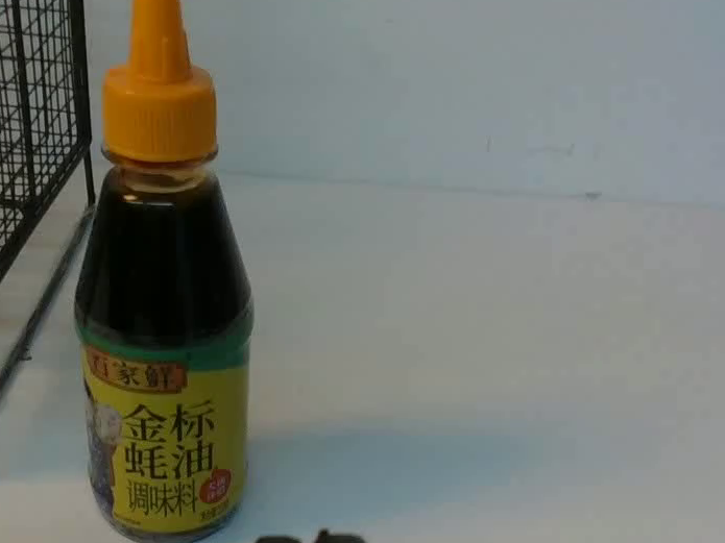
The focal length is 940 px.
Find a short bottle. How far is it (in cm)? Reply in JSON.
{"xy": [165, 313], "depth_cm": 29.7}
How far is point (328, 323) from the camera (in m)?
0.483
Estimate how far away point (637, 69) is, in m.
0.540
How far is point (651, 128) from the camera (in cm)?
56.1
